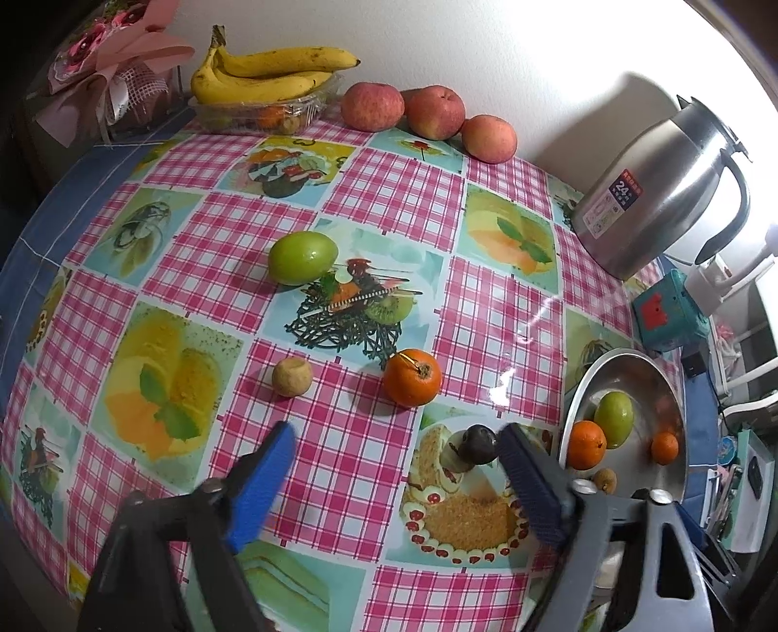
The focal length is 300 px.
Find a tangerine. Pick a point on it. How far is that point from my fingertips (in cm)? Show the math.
Where the fingertips would meet: at (393, 420), depth ≈ 13.1 cm
Tangerine: at (412, 377), depth ≈ 17.5 cm
Ahead = object depth − fingertip depth = 17.5 − 13.1 = 4.4 cm
Right of the fingertips ≈ 1.1 cm
Down from the fingertips ≈ -1.4 cm
Total distance = √(ahead² + right² + down²) = √(4.4² + 1.1² + (-1.4)²) = 4.7 cm
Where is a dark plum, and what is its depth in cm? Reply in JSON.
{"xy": [479, 444], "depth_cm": 18.0}
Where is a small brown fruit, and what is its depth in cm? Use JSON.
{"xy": [292, 377], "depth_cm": 16.9}
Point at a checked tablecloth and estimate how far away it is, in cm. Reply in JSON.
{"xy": [350, 447], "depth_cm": 18.1}
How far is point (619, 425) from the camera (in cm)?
18.9
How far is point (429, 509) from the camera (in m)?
0.176
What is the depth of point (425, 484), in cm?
18.1
